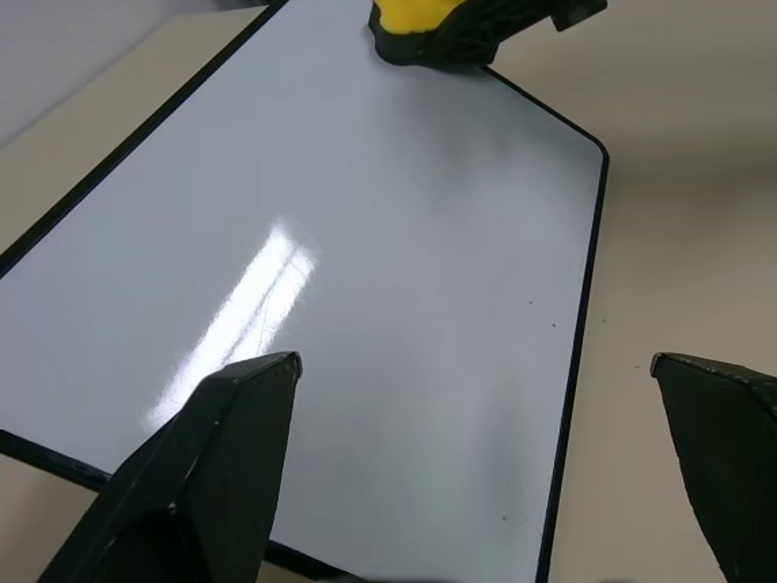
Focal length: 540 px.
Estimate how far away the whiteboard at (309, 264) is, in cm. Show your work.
Real size ≈ 19.1 cm
Endpoints: (102, 179), (570, 372)
Size in pixels = √((570 - 102)² + (372 - 179)²) = 506 px
Distance from the camera = focal length × real size / size in pixels = 540 × 19.1 / 506 = 20.4 cm
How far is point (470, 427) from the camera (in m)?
0.204
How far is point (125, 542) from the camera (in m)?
0.056
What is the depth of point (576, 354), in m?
0.247
